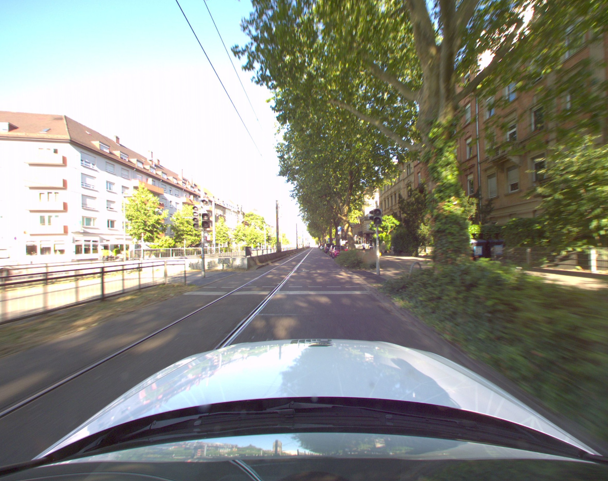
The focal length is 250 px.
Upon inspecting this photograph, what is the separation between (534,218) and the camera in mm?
11568

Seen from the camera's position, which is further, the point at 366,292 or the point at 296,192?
the point at 296,192

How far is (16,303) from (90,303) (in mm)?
1957

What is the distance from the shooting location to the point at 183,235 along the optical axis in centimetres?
4301

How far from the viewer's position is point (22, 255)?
15.6 meters

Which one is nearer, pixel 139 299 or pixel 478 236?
pixel 139 299

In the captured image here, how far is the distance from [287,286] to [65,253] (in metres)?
37.8

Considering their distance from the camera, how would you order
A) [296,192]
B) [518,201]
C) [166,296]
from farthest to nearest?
[296,192] > [518,201] > [166,296]

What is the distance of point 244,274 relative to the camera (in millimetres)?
12678

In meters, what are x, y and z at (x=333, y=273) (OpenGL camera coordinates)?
(1.45, -1.64, -12.48)

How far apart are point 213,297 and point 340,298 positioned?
3438 mm

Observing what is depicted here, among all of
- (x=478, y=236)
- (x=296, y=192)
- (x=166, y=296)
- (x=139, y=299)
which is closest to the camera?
(x=139, y=299)

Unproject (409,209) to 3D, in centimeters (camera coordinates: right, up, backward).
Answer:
(936, 265, -2216)

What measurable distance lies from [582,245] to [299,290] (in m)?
10.1

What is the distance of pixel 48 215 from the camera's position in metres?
32.3

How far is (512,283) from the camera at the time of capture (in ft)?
12.3

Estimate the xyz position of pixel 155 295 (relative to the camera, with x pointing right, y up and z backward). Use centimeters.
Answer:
(-416, -151, -712)

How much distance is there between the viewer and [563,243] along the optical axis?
9281 millimetres

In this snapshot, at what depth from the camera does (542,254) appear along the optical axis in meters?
11.1

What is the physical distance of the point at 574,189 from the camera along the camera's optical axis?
9.27 metres

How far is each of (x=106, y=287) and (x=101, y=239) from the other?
3667cm

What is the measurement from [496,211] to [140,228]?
3749cm

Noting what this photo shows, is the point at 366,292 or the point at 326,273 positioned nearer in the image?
the point at 366,292
